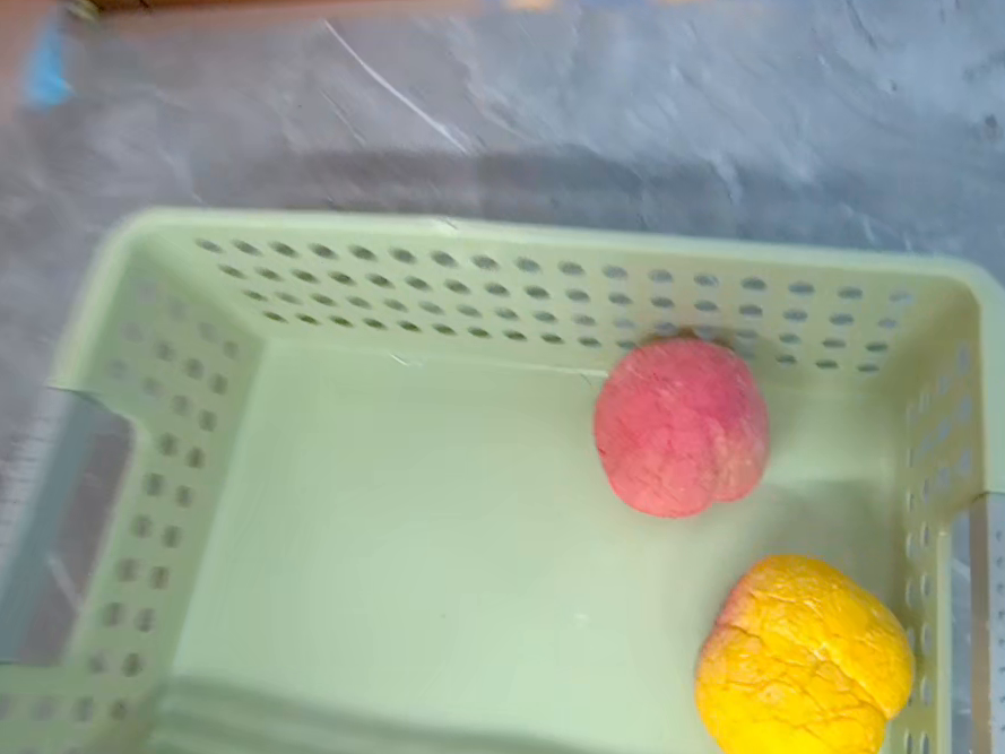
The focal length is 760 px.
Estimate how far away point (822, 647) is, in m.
0.22
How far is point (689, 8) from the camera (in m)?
0.37
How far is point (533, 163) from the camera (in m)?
0.35
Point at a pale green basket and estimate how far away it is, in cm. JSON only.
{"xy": [389, 630], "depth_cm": 28.9}
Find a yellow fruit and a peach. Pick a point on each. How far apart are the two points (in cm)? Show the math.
Yellow fruit: pixel (803, 677), depth ~ 21.8 cm
Peach: pixel (682, 414), depth ~ 24.4 cm
Offset across the image ~ 7.8 cm
Depth offset = 24.4 - 21.8 = 2.6 cm
Straight-line distance = sqrt(offset across the image**2 + depth offset**2) = sqrt(7.8**2 + 2.6**2) = 8.2 cm
